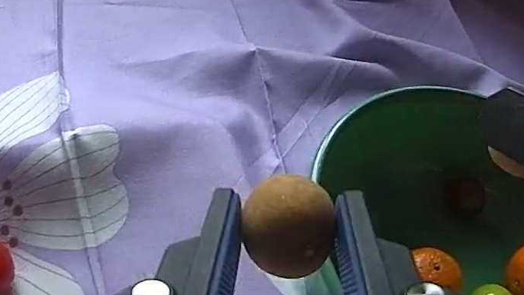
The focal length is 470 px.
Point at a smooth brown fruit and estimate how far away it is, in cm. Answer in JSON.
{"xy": [288, 227], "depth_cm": 10.5}
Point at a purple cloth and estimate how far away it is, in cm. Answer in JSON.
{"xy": [154, 46], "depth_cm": 37.3}
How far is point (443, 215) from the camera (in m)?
0.302
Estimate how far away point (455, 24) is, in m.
0.475
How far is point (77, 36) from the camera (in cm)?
36.1
